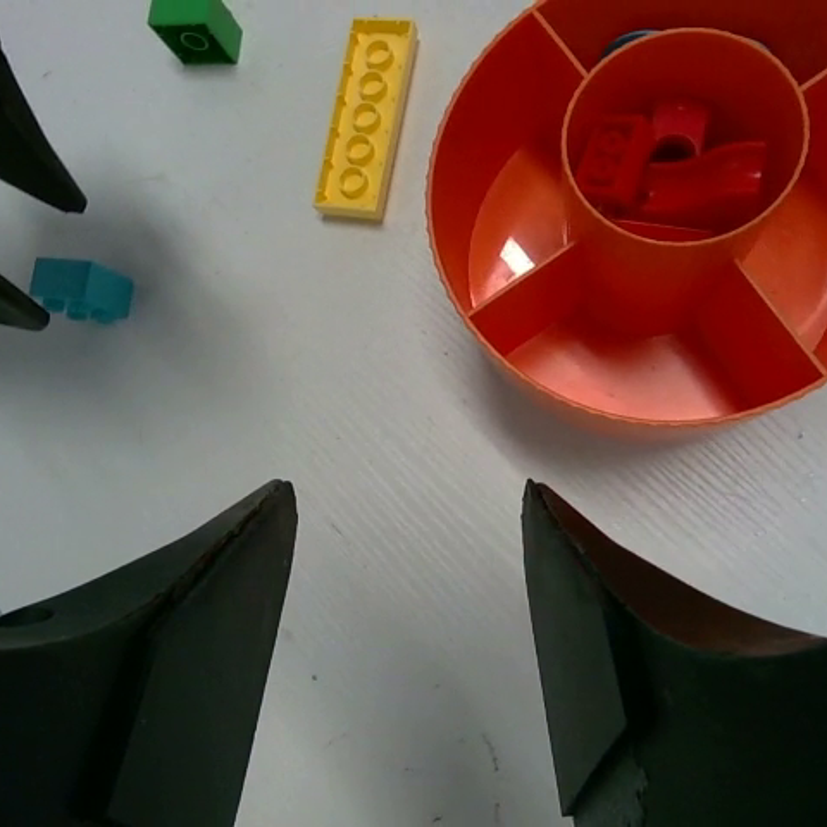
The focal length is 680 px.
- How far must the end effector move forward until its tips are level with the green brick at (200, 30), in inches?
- About 10.7 in.
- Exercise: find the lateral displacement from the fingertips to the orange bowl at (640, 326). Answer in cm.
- Right 8.2 cm.
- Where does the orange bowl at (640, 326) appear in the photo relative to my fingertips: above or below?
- Above.
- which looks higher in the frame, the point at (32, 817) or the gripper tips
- The gripper tips.
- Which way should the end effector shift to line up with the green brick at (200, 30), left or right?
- Left.
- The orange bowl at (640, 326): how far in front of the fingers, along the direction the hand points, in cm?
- About 10.7 cm.
